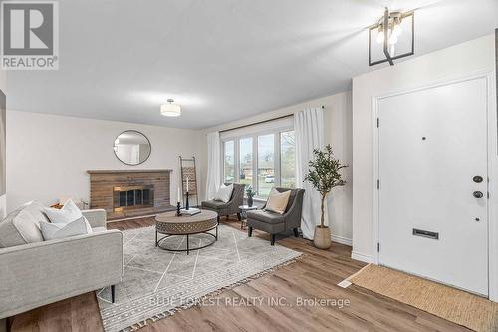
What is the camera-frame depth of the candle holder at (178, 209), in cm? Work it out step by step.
Opposite edges: (177, 201), (178, 216)
True size across the line of sight ≈ 23.1 cm
Size in the image = √((178 − 177)² + (216 − 201)²) = 15 px
Focal length ≈ 230 px
Depth = focal length × true size ÷ size in the image = 230 × 23.1 ÷ 15 = 354.2 cm
